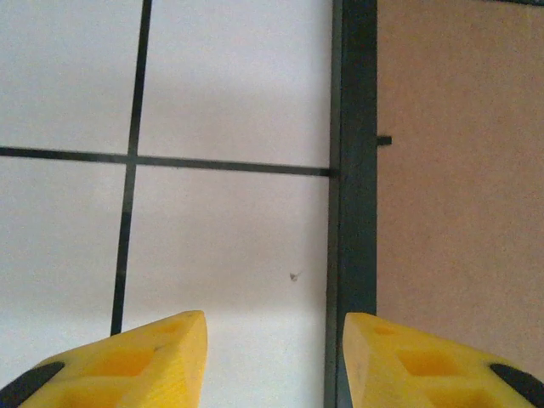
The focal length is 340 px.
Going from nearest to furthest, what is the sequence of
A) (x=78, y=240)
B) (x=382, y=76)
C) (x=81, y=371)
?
(x=81, y=371) < (x=78, y=240) < (x=382, y=76)

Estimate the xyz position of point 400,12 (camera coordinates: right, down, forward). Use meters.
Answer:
(0.061, -0.090, 0.156)

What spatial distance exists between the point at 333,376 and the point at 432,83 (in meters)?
0.134

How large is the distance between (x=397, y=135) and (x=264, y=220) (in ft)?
0.230

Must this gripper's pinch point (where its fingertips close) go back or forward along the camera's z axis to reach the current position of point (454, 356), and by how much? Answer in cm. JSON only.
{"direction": "back", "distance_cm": 2.6}

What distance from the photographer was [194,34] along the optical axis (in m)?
0.144

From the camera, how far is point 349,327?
0.088 metres

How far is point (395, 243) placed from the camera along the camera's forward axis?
0.467 ft

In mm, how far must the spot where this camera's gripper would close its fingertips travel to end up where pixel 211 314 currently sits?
45

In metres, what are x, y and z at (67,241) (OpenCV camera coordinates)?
(-0.078, 0.014, 0.128)

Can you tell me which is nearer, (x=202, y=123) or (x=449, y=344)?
(x=449, y=344)

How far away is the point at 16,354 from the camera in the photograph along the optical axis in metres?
0.122

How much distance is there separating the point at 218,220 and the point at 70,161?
63 mm

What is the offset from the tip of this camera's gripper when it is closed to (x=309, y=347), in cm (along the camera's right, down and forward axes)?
(1.4, 2.2, 4.0)

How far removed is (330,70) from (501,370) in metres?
0.126

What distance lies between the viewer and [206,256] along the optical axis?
5.25 inches

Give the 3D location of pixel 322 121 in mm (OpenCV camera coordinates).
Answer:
(23, -37, 145)

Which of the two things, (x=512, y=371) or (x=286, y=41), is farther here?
(x=286, y=41)

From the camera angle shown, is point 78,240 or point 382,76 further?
point 382,76

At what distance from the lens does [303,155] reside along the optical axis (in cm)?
14.3

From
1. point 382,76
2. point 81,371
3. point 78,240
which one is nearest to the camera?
point 81,371

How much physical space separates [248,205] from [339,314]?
55mm

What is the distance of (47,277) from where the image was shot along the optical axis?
12.6 centimetres

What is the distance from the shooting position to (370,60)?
0.471 ft

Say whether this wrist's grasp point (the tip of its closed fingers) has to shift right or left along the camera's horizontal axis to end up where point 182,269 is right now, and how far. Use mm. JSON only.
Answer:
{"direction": "left", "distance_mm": 36}

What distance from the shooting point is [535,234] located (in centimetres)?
15.0

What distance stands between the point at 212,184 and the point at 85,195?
0.163 ft
